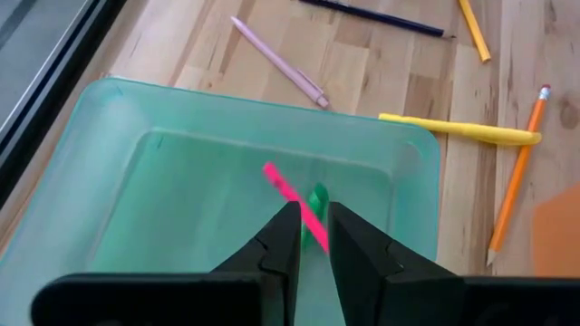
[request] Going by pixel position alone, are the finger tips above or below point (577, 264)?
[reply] Above
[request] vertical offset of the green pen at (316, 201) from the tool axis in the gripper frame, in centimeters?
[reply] 5.2 centimeters down
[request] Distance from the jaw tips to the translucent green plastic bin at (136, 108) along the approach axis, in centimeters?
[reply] 15.2 centimeters
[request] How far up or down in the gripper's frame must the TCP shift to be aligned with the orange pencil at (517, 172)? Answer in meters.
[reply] 0.037 meters down
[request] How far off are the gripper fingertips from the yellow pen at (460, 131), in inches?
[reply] 8.3 inches
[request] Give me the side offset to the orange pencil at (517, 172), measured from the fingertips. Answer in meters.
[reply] 0.186 meters right
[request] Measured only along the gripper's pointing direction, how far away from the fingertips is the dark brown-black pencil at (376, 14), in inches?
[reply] 10.0 inches
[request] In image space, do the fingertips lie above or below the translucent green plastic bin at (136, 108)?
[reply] Below
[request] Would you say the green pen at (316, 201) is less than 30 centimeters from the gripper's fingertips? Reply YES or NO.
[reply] YES
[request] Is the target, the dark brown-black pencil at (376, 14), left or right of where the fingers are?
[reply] Right
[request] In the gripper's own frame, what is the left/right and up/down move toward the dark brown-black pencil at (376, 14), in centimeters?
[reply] 8.0 centimeters right / 10.1 centimeters up
